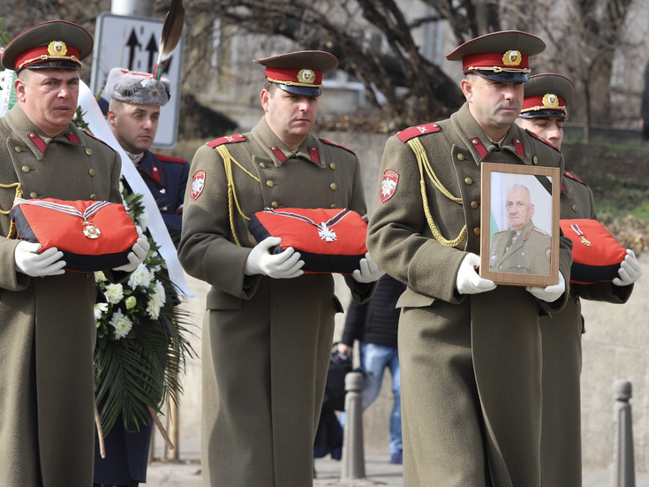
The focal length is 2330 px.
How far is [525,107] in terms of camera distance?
1363 cm

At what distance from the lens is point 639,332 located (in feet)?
66.2

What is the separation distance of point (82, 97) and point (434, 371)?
4.22 metres

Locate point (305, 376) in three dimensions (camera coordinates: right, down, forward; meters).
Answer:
(-0.10, 0.66, 11.52)

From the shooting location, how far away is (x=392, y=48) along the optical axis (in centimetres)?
2514

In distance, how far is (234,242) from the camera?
1177 cm

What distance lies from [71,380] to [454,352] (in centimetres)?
179

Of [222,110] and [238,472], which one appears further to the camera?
[222,110]

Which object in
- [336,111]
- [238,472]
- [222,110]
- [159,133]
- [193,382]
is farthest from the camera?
[222,110]

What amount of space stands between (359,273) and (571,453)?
5.86ft

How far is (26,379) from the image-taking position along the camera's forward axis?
1027 cm

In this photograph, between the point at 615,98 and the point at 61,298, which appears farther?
the point at 615,98

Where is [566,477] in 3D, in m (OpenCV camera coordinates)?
(1.27, 1.23, 12.25)

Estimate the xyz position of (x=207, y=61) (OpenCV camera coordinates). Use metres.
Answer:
(-1.36, -2.11, 27.05)

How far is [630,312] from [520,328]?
1044cm

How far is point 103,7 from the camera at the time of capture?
85.7 ft

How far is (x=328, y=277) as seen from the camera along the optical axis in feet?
38.7

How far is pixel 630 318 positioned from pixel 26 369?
10.8m

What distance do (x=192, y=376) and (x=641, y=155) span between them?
5.29 meters

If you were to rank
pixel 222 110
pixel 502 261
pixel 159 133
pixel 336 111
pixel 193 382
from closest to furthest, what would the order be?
pixel 502 261 → pixel 159 133 → pixel 193 382 → pixel 336 111 → pixel 222 110

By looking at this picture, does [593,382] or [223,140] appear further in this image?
[593,382]

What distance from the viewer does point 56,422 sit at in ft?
34.1

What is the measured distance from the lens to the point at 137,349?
42.5 ft
